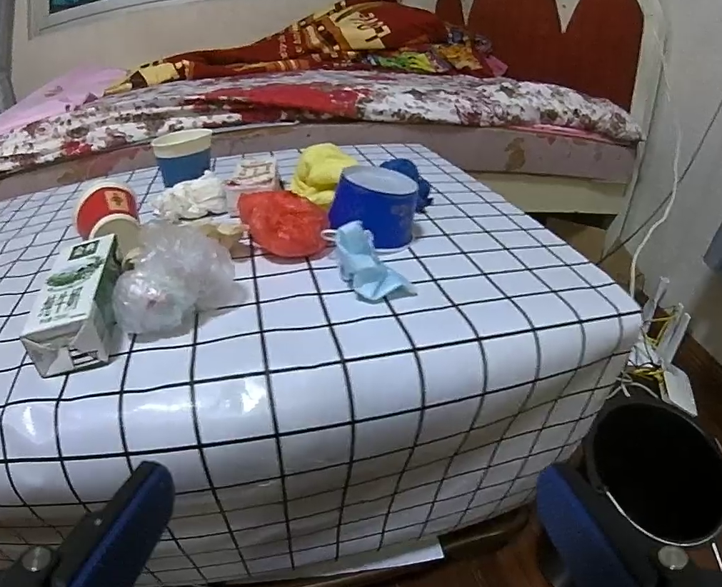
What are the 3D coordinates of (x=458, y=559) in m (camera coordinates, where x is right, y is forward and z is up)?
(0.145, 0.538, -0.382)

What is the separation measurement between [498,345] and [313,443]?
0.14 metres

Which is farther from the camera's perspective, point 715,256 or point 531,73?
point 531,73

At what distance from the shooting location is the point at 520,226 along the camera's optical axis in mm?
443

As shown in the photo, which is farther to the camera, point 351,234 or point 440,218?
point 440,218

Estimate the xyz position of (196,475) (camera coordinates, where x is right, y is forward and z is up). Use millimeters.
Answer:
(-98, 231, -107)

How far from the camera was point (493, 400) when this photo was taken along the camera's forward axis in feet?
0.94

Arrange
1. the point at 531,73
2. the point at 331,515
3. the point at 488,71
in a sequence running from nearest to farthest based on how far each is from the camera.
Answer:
the point at 331,515 < the point at 531,73 < the point at 488,71

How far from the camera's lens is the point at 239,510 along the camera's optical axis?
0.27m

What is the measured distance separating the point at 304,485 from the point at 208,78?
1342 millimetres

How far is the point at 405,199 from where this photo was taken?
361mm

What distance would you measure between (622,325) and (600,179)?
86.7cm

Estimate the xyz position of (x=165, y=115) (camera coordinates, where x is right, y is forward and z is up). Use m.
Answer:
(-0.338, 0.668, 0.321)

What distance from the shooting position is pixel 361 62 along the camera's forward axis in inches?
57.56

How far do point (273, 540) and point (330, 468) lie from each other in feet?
0.39

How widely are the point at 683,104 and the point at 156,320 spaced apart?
125.2 cm

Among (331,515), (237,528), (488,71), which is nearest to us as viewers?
(237,528)

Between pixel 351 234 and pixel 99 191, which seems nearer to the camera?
pixel 351 234

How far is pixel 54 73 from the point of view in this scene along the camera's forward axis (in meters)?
1.55

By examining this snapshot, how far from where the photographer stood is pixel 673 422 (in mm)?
483

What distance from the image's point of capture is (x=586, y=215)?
110.0 cm

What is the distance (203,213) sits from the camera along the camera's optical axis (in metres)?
0.45

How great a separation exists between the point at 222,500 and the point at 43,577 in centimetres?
22.4
